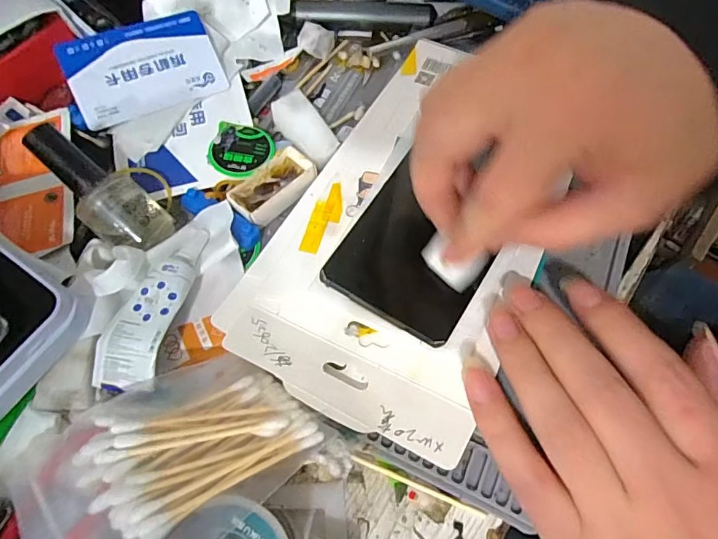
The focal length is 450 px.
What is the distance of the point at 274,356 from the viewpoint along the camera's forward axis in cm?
20.7

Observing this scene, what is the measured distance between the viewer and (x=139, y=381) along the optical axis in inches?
7.78

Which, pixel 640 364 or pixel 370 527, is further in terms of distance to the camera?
pixel 370 527

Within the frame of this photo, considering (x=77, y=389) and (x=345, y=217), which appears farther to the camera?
(x=345, y=217)

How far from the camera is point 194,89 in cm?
28.1

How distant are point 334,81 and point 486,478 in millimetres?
254

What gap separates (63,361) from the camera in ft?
0.667

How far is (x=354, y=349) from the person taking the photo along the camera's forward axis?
21.3 cm

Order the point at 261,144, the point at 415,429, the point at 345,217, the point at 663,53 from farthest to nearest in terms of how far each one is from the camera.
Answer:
1. the point at 261,144
2. the point at 345,217
3. the point at 415,429
4. the point at 663,53

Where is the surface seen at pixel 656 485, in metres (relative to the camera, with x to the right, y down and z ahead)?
(0.102, 0.074, 0.155)

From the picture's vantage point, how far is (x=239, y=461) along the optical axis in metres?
0.178

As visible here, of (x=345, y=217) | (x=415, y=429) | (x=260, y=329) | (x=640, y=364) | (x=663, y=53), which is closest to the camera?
(x=663, y=53)

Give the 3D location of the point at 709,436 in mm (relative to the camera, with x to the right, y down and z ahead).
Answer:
(121, 57, 156)

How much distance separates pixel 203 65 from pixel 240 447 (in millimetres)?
229

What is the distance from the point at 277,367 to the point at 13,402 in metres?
0.113

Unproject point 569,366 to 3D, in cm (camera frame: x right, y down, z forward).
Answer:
(8.0, 3.7, 17.3)

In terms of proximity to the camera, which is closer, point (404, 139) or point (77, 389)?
point (77, 389)

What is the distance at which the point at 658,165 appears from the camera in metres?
0.149

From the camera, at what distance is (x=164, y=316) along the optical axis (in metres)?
0.205

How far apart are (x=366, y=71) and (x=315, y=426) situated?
235 mm

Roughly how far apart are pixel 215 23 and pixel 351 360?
24.1 centimetres

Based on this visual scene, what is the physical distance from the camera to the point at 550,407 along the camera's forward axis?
171 millimetres

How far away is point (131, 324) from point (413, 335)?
0.422 ft
